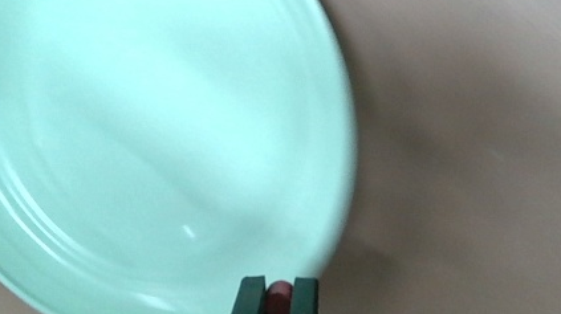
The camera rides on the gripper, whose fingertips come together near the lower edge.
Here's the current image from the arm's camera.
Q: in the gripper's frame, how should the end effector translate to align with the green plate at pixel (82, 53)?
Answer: 0.086 m to the left; 0.083 m up
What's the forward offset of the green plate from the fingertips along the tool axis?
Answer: Roughly 0.060 m
